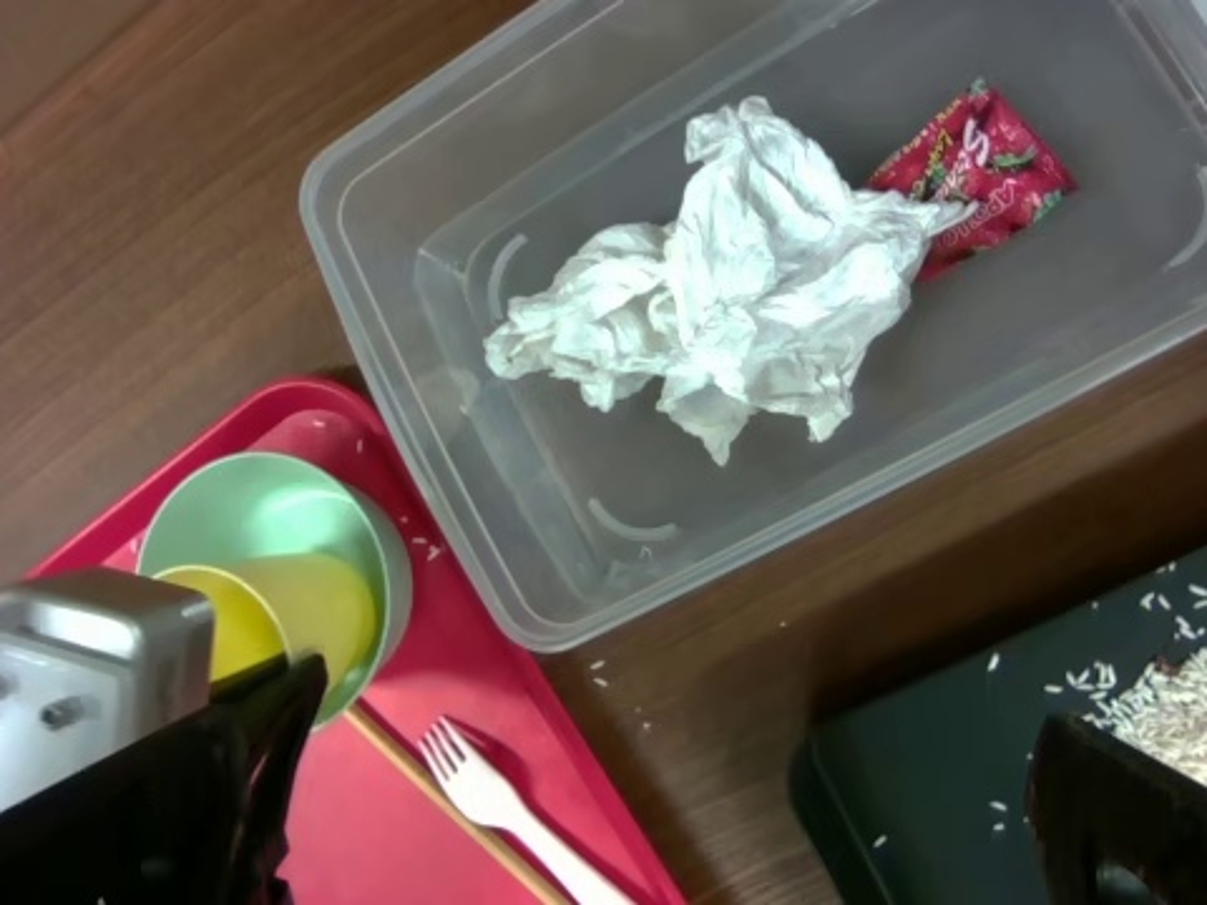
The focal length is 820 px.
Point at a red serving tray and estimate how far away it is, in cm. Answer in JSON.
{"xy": [383, 850], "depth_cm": 36.9}
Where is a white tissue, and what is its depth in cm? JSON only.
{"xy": [735, 300], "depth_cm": 30.4}
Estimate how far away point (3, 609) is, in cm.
17.2
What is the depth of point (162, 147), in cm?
40.3
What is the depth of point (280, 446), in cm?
38.4
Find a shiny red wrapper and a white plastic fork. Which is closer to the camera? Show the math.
Shiny red wrapper: pixel (976, 159), depth: about 30.7 cm
White plastic fork: pixel (484, 795), depth: about 35.6 cm
Depths: 30.7 < 35.6
Closer to the camera: shiny red wrapper
